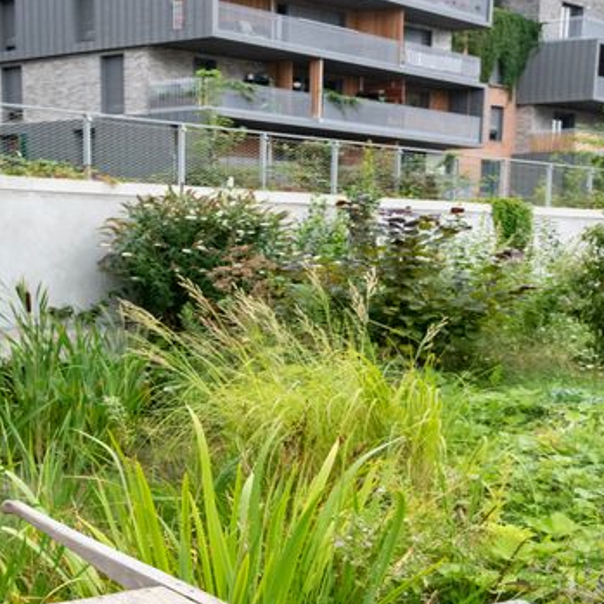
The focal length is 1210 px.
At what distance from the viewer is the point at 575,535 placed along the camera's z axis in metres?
4.78

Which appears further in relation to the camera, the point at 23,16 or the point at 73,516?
the point at 23,16

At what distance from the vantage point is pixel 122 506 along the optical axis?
4.81 meters

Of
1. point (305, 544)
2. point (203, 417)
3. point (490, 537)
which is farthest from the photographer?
point (203, 417)

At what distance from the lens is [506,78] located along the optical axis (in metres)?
43.9

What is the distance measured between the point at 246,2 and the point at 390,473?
29402 mm

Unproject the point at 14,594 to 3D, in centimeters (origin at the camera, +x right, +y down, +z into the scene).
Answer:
(-106, 108, 436)

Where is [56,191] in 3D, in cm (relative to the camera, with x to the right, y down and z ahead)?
(-278, -125, 1375)

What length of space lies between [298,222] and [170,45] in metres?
17.3

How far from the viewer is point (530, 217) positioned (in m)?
21.3

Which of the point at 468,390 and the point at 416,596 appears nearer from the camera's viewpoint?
the point at 416,596

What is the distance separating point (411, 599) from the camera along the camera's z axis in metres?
4.33

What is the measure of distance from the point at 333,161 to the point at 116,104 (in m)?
15.1

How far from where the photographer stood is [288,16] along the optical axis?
107ft

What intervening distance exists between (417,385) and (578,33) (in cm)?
4001

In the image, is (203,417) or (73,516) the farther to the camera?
(203,417)

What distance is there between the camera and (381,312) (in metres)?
10.3

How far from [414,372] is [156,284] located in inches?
244

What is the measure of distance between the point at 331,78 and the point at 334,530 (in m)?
32.2

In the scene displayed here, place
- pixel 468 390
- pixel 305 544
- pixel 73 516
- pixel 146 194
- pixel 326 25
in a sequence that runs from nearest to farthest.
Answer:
pixel 305 544 → pixel 73 516 → pixel 468 390 → pixel 146 194 → pixel 326 25

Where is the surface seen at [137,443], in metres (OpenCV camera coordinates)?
(-0.98, 0.85, 7.15)

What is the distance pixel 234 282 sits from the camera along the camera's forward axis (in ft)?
35.2

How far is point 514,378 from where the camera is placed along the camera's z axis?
421 inches
